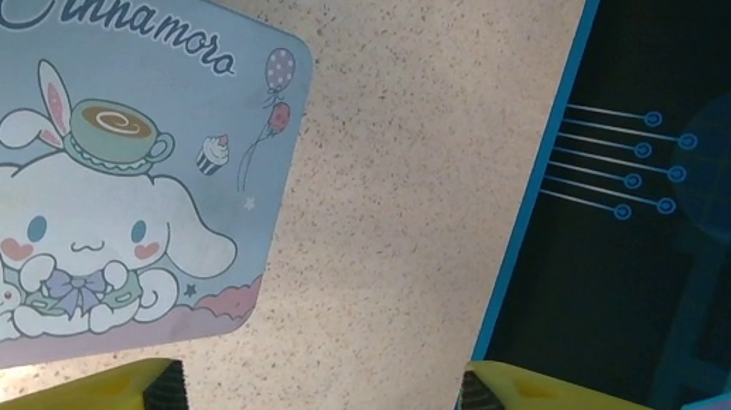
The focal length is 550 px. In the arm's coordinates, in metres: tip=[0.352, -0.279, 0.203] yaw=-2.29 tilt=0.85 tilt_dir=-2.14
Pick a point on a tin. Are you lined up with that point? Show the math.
Tin: pixel (71, 159)
Spot straight below the gripper: (40, 210)
Offset right in the picture ~ 0.012 m
Offset up in the picture ~ 0.013 m
Picture right, in the arm's axes = (cos(yaw), sin(yaw)) = (cos(-2.29), sin(-2.29)) = (-0.659, -0.752)
Picture up, in the arm's axes = (-sin(yaw), cos(yaw)) = (0.752, -0.659)
Move = offset right * picture right + offset up * picture up = 0.012 * (-0.659, -0.752) + 0.013 * (0.752, -0.659) = (0.002, -0.018) m
Target = tip + move = (0.352, -0.279) + (0.002, -0.018) = (0.354, -0.297) m
Length of the move = sqrt(0.002**2 + (-0.018)**2) = 0.018 m
Lined up (within 0.02 m)? 0.018 < 0.02, so yes
